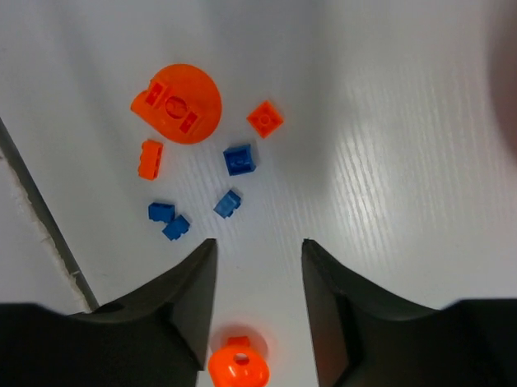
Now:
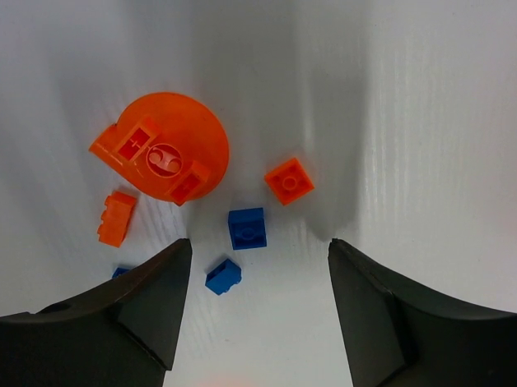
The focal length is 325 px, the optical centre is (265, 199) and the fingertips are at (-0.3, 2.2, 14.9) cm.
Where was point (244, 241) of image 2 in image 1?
[237, 169]
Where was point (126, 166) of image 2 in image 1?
[153, 118]
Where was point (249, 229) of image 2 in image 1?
[240, 158]
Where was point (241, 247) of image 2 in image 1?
[235, 173]
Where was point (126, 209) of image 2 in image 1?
[156, 152]
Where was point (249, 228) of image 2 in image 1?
[240, 158]
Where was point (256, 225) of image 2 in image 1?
[244, 155]
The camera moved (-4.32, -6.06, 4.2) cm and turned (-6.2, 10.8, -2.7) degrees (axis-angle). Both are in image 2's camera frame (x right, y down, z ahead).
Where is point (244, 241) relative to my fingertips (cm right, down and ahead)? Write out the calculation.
Same point in image 1: (237, 169)
Lens distortion: small
Without the rotation = (237, 169) rotated by (6.2, -10.8, 2.7) degrees = (175, 128)
Disparity in y = 128 - 241 = -113 px
Pixels from centre = 128 - 199 = -71 px
Depth = (focal length * move down - pixels from centre * move ahead) / disparity = (325 * (-6.06) - (-71) * 4.2) / (-113) = (-1969.5 - (-298.2)) / (-113) = -1671.3 / (-113) = 14.8 cm
Right of the camera = (x - centre x) * depth / focal length = (244 - 265) * 14.8 / 325 = -1.0 cm
Down from the camera = (y - centre y) * depth / focal length = (241 - 199) * 14.8 / 325 = 1.9 cm
Offset = (right, down, depth) - fingertips = (-1.0, 1.9, 14.8) - (-0.3, 2.2, 14.9) = (-0.7, -0.3, -0.1) cm
Between the fingers? yes
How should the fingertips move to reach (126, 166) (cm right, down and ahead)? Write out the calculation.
Same point in image 1: (153, 118)
Lens distortion: small
Without the rotation = (153, 118) rotated by (6.2, -10.8, 2.7) degrees = (78, 63)
Disparity in y = 63 - 166 = -103 px
Pixels from centre = 63 - 199 = -136 px
Depth = (focal length * move down - pixels from centre * move ahead) / disparity = (325 * (-6.06) - (-136) * 4.2) / (-103) = (-1969.5 - (-571.2)) / (-103) = -1398.3 / (-103) = 13.6 cm
Right of the camera = (x - centre x) * depth / focal length = (126 - 265) * 13.6 / 325 = -5.8 cm
Down from the camera = (y - centre y) * depth / focal length = (166 - 199) * 13.6 / 325 = -1.4 cm
Offset = (right, down, depth) - fingertips = (-5.8, -1.4, 13.6) - (-0.3, 2.2, 14.9) = (-5.5, -3.6, -1.3) cm
Between the fingers? no
